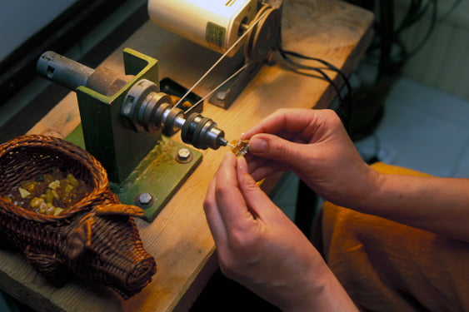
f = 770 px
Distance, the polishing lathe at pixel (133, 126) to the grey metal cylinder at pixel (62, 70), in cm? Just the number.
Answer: 12.4
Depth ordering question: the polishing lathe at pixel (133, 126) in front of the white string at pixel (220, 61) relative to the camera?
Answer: yes
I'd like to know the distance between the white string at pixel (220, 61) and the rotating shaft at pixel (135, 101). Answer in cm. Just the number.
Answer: 22.6
